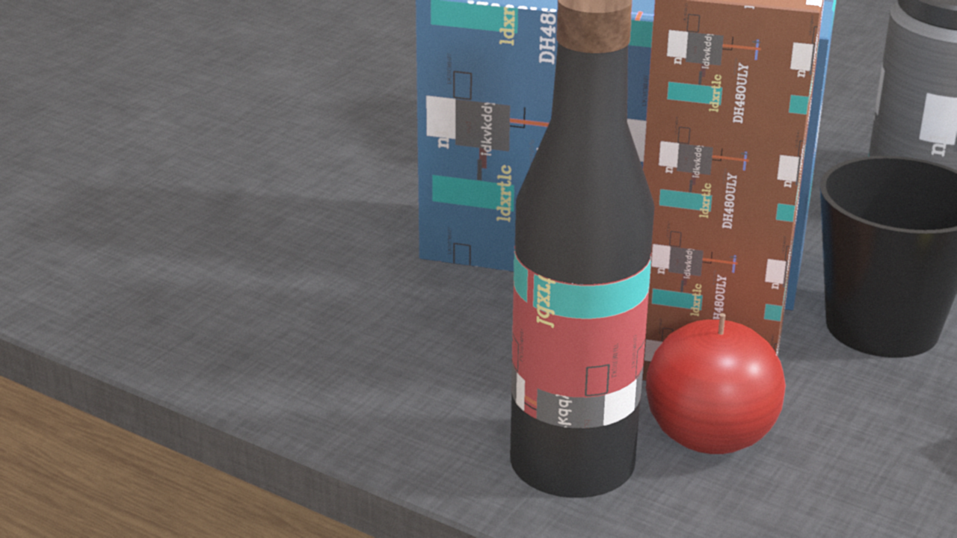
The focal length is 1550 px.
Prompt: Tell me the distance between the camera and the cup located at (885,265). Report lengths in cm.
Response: 78.0 centimetres

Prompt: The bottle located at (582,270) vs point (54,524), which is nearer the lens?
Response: the bottle located at (582,270)

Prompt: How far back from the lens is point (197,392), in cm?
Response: 78.4 centimetres

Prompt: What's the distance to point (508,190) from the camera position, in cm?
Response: 86.3 centimetres

